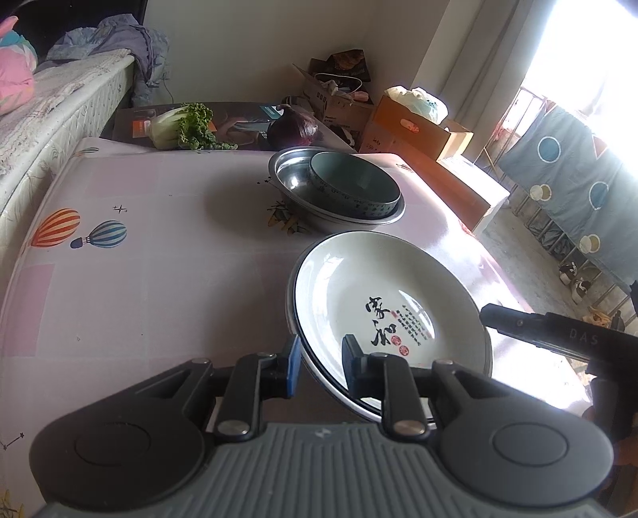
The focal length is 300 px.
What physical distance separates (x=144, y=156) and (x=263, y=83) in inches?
59.51

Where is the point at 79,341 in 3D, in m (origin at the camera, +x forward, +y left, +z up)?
(0.167, 0.185, -0.053)

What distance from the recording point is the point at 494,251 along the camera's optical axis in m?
1.513

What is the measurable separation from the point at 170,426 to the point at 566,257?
2568 mm

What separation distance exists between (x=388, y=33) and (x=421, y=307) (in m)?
1.717

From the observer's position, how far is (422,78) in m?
1.223

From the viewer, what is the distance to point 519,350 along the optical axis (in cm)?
30.2

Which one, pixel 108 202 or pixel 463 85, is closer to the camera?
pixel 108 202

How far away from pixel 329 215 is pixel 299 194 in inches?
2.15

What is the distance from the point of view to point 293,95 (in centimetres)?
161.0

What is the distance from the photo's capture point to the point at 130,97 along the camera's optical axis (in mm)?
1102

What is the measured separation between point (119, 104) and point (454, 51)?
1.628m

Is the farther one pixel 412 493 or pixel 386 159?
pixel 386 159

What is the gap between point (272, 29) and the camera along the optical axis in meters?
1.246

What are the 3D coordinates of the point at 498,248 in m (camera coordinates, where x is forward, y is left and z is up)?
(1.565, -1.066, 0.145)

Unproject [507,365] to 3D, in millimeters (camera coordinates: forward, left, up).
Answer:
(281, -213, -107)

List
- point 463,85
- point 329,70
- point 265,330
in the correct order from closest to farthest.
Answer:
point 265,330 < point 463,85 < point 329,70

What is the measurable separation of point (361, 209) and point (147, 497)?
300 mm

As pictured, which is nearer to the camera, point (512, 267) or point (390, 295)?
point (390, 295)

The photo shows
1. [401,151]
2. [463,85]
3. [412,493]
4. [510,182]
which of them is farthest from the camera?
[510,182]

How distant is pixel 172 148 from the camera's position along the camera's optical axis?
437mm

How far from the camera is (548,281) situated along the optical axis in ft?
5.115

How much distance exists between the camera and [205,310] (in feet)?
0.742
